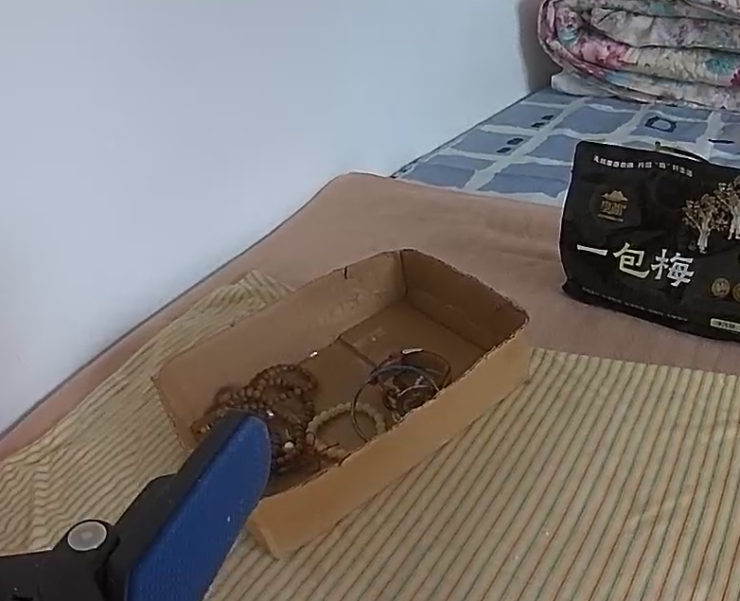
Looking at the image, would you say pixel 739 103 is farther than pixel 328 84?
Yes

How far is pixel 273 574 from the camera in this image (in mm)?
350

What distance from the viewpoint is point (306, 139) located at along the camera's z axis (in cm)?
78.1

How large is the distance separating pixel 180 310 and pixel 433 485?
0.37 m

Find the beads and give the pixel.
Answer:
(274, 394)

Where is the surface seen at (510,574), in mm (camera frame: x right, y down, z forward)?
(76, 166, 317)

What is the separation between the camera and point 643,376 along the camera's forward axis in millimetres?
426

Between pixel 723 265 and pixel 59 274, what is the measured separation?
2.091ft

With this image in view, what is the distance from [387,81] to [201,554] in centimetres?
88.1

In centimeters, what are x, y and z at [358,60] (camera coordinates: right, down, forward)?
(-2.8, -35.2, 81.5)

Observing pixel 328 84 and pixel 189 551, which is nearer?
pixel 189 551

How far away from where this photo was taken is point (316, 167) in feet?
2.66

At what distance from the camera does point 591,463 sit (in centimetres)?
37.2

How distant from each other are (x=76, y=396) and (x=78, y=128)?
0.26m

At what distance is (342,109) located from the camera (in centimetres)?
82.0

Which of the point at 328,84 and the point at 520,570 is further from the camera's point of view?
the point at 328,84

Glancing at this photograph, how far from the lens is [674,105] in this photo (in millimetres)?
1052

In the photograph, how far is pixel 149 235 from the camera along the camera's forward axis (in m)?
0.63
